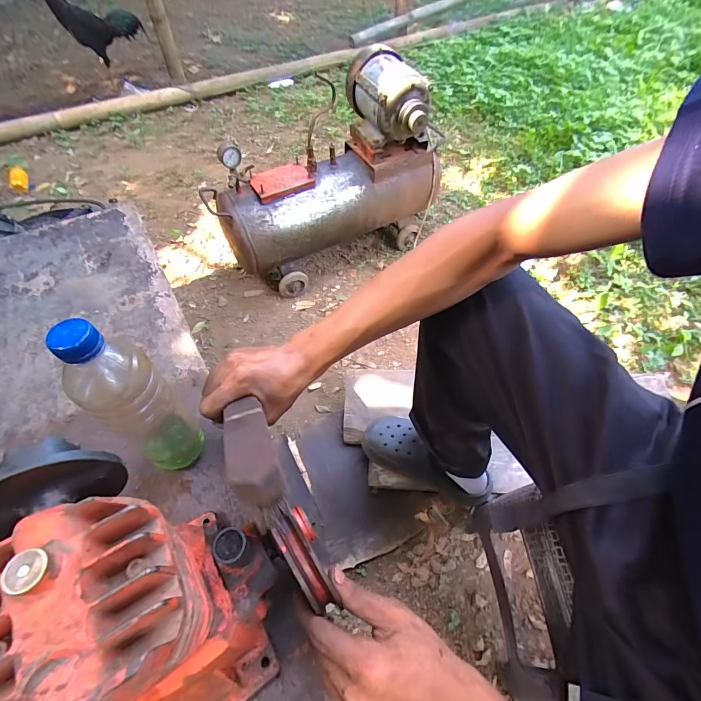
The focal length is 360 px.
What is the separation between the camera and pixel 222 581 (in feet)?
0.91

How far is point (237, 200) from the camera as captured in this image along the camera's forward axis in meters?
0.94

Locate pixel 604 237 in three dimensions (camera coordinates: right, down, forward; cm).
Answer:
(18.9, -8.4, 27.1)

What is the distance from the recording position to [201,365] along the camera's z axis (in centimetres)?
52.3

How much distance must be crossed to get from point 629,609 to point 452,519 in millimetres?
500

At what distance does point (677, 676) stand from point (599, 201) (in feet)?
1.27

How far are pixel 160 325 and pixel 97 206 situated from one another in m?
1.16

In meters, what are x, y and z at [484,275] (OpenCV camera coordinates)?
(0.136, -0.076, 0.368)

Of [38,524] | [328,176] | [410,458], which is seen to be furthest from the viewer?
[328,176]

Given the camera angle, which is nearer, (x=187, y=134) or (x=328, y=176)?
(x=328, y=176)

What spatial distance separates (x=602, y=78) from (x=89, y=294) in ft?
7.43

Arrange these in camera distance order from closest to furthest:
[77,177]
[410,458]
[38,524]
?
1. [38,524]
2. [410,458]
3. [77,177]

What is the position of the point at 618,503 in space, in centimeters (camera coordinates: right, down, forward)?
(25.5, 14.6, 34.7)

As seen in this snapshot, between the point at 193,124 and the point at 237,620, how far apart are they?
2.07 meters

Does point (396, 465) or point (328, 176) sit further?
point (328, 176)

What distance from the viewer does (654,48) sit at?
182.9cm

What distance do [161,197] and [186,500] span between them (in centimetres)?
141.9

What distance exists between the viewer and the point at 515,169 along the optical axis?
1.46 meters

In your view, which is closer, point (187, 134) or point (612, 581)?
point (612, 581)

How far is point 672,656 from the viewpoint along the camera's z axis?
31.8 cm

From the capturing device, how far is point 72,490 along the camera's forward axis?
0.21 metres

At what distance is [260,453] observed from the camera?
25.2cm

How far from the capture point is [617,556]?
334 mm
